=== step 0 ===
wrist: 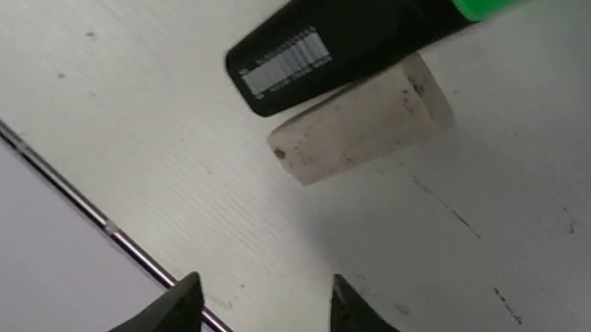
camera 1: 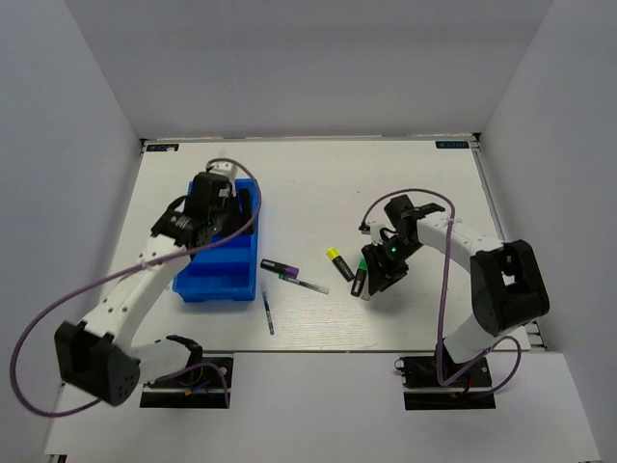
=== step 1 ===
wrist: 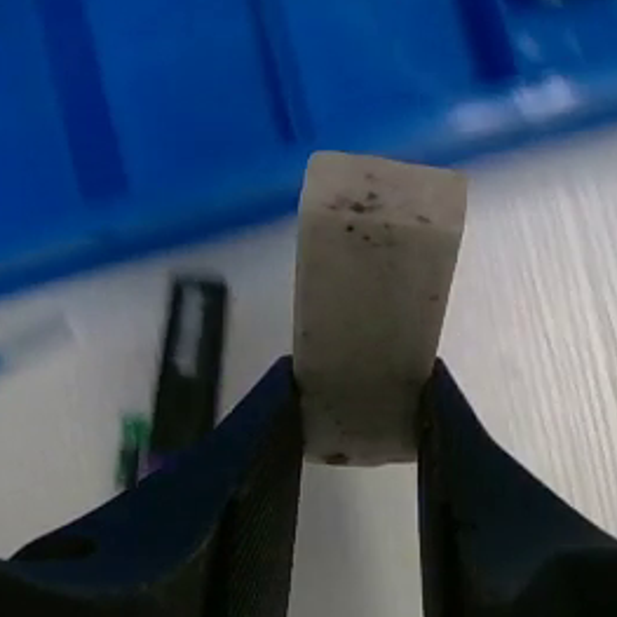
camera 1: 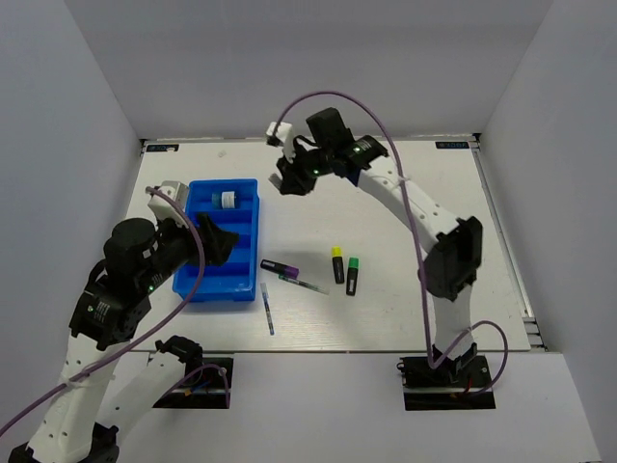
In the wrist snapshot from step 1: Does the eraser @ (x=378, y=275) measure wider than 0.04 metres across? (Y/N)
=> N
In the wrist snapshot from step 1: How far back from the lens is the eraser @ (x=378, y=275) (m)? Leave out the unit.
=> 0.117
